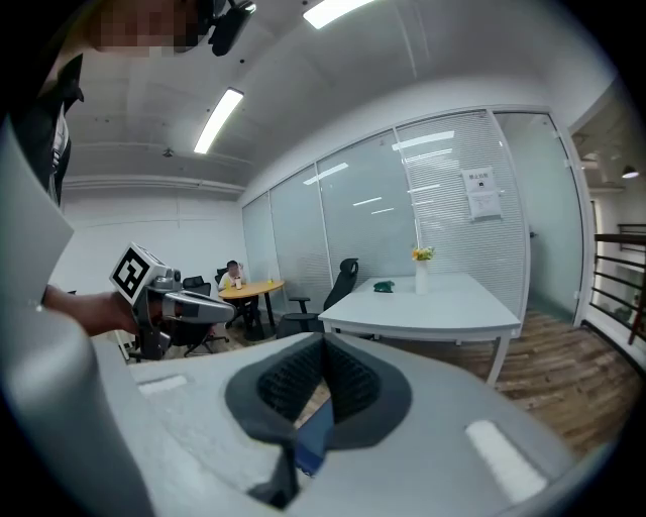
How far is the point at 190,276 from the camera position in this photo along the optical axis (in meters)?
2.268

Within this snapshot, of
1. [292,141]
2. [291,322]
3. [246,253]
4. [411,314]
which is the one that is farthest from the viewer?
[246,253]

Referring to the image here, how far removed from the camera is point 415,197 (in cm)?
135.1

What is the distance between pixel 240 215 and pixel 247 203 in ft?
1.329

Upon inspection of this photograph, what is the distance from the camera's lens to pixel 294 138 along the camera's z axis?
2154 mm

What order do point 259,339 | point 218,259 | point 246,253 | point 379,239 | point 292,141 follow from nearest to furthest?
point 379,239 < point 259,339 < point 292,141 < point 218,259 < point 246,253

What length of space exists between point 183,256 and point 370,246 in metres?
3.185

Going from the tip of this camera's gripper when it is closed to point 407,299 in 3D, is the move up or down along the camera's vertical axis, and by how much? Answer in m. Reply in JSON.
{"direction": "down", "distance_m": 0.212}

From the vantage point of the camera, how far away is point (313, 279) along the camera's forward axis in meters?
2.187

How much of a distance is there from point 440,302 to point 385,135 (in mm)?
1811

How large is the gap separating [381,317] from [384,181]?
1.433 metres

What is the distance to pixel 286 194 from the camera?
7.680 feet

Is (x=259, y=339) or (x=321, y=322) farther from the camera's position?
(x=259, y=339)

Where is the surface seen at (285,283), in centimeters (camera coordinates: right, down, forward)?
(-69.3, 42.6, 254.6)

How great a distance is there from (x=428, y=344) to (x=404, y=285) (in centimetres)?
81.9

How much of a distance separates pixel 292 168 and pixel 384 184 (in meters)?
1.524

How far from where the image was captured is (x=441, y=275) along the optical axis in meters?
1.249

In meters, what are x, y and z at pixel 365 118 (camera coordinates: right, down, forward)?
(0.517, -1.791, 1.506)

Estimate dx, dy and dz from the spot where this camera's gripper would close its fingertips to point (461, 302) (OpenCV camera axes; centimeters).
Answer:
(76.5, 19.2, 55.5)

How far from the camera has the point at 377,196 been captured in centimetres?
157.0

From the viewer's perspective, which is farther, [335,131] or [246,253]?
[246,253]

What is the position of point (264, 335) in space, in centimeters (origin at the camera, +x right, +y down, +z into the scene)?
(-88.9, 113.6, 201.0)

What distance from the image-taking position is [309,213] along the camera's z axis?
2111 millimetres

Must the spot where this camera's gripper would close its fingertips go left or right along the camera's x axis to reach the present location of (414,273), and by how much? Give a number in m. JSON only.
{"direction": "right", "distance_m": 0.925}

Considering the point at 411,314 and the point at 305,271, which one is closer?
the point at 411,314

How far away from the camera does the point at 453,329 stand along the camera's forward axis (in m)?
0.484

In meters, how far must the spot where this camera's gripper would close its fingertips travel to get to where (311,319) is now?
1.111
